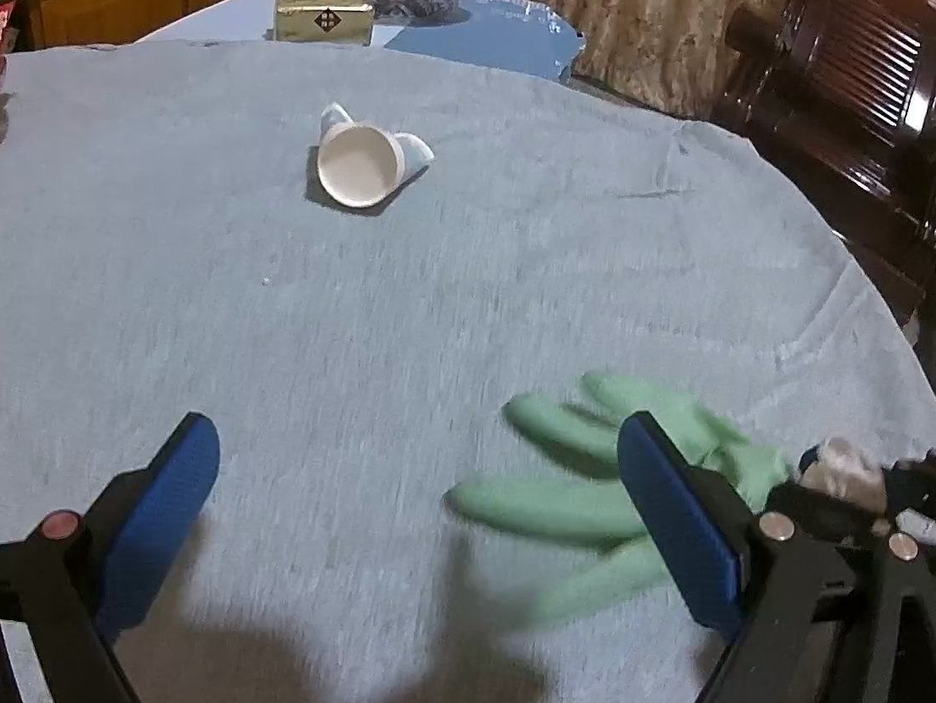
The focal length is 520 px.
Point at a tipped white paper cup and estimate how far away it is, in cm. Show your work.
Position in the image: (365, 162)
Endpoints: (348, 208), (380, 129)
Apparent span = sqrt((380 - 348)**2 + (208 - 129)**2) = 85 px
Real span ~ 5.3 cm
Depth = focal length * real span / apparent span = 520 * 5.3 / 85 = 32.4 cm
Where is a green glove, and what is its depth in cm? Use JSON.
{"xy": [551, 496], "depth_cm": 18.5}
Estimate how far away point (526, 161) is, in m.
0.391
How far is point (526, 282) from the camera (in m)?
0.286
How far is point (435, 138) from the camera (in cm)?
40.3
